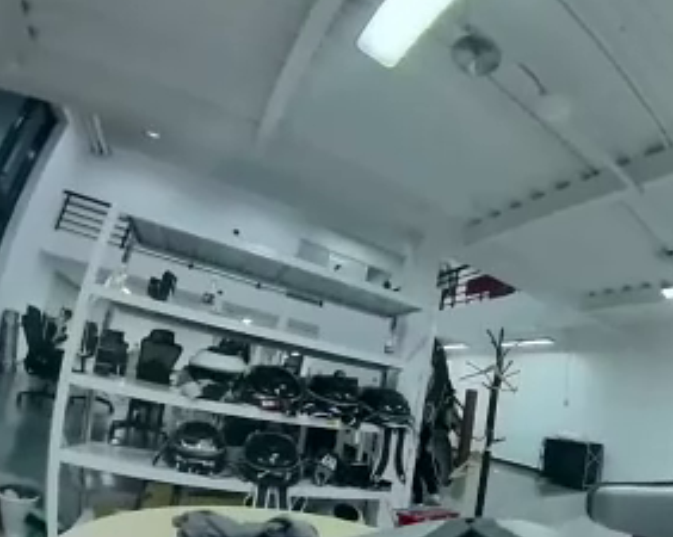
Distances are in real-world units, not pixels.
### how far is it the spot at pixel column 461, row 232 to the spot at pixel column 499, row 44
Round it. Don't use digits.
One hundred eighty-five centimetres

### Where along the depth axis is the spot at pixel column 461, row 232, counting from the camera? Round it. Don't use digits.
Three hundred eighteen centimetres

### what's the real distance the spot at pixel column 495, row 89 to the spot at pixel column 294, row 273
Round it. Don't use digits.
One hundred fifty-four centimetres

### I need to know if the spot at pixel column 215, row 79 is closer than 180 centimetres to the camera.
Nope

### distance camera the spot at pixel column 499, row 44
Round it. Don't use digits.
One hundred fifty-six centimetres

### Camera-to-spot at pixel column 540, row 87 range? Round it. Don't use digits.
One hundred forty-one centimetres

